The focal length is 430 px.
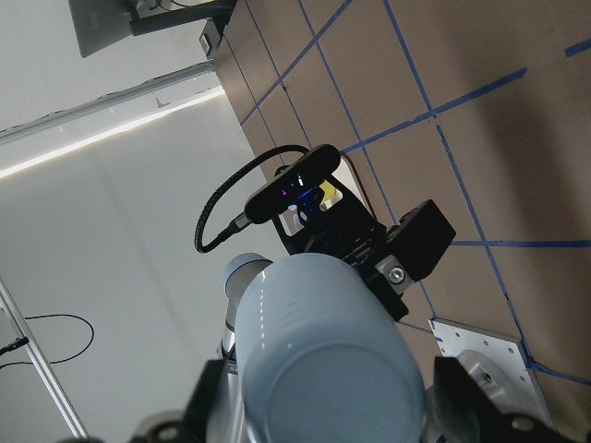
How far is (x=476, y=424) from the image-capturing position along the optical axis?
0.375 ft

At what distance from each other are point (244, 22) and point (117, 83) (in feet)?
3.219

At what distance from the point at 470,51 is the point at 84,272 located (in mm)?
1922

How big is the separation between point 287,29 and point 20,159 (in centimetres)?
156.4

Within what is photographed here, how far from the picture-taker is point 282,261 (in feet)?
0.688

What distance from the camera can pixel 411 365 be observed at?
14.4 cm

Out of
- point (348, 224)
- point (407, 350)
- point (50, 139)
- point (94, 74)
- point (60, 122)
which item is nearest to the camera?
point (407, 350)

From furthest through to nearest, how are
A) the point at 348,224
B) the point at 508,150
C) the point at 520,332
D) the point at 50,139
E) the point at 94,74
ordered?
the point at 50,139, the point at 94,74, the point at 520,332, the point at 508,150, the point at 348,224

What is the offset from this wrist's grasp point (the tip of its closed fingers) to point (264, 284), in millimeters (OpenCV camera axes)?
(-26, -30, 31)

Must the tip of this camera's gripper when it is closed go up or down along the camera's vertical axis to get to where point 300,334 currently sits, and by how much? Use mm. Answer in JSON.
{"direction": "up", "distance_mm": 21}

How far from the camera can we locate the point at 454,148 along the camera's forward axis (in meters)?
0.695

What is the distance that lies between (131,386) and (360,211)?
6.822 feet

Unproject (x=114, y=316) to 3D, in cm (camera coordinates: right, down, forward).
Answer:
(-86.0, 44.6, 202.5)

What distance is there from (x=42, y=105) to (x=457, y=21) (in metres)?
1.841

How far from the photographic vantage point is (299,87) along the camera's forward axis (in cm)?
104.7

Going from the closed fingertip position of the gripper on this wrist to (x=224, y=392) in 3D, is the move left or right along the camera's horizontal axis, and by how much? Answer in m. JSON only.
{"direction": "left", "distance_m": 0.036}

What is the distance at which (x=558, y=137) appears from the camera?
1.751 ft

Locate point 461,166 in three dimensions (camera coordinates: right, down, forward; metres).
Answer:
(0.267, -0.090, 0.701)

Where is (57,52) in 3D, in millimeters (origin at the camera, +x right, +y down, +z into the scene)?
(-973, -689, 1736)

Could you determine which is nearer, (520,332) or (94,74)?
(520,332)

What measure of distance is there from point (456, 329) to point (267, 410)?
0.859 m

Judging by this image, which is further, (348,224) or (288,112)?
(288,112)

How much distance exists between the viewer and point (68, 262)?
1973mm

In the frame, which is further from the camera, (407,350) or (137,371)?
(137,371)

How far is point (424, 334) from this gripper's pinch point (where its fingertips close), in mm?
980

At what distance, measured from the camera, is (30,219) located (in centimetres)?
192.9

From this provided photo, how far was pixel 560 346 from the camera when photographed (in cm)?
68.6
